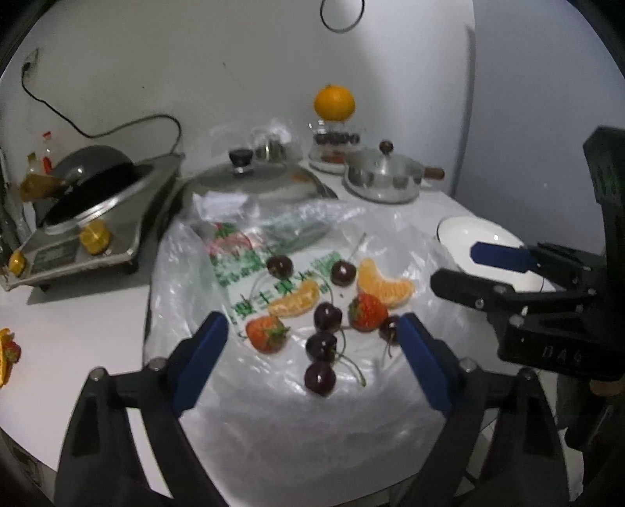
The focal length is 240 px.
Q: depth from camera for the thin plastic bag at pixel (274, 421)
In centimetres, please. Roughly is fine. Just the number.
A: 14
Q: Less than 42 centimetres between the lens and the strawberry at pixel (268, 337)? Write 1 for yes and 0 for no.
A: 1
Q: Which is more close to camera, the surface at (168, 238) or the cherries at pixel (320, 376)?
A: cherries at pixel (320, 376)
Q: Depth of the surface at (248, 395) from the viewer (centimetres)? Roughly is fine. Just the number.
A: 15
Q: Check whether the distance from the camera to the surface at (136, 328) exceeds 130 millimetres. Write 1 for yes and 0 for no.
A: 1
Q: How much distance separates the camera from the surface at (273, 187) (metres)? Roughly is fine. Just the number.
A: 0.35
